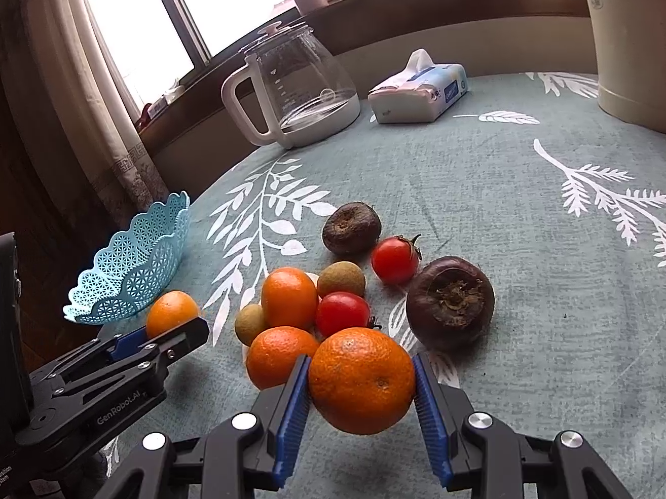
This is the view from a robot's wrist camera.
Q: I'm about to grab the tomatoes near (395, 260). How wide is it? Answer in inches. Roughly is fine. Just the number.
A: 1
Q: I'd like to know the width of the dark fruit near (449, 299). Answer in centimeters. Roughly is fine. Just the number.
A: 4
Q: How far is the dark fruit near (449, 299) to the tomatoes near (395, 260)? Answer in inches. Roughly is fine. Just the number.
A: 2
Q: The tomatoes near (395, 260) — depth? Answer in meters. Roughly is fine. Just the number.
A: 0.18
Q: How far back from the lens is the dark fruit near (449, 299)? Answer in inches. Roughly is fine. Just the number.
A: 5
